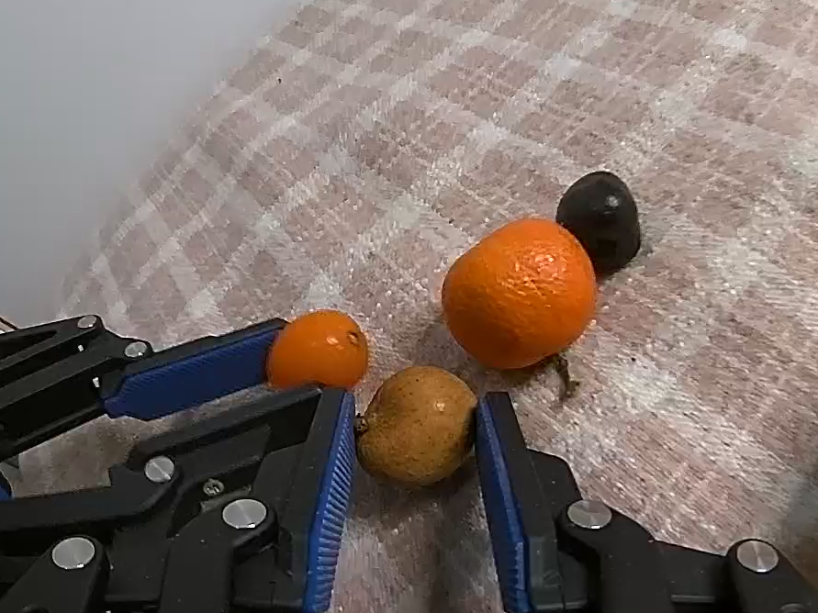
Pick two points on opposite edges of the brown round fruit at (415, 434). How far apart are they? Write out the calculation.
True size ≈ 2.9 cm
Opposite edges: (386, 480), (454, 373)
Apparent size = √((454 − 386)² + (480 − 373)²) = 127 px
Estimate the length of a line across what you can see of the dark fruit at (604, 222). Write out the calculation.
True size ≈ 2.5 cm
Opposite edges: (575, 182), (632, 259)
Apparent size = √((632 − 575)² + (259 − 182)²) = 96 px
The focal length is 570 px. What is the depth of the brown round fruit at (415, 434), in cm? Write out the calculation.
Depth = focal length × true size / apparent size = 570 × 2.9 / 127 = 13.0 cm
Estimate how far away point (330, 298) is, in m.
0.18
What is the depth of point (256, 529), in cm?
7.4
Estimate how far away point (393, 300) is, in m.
0.17
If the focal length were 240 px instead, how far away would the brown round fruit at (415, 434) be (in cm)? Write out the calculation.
Depth = focal length × true size / apparent size = 240 × 2.9 / 127 = 5.5 cm
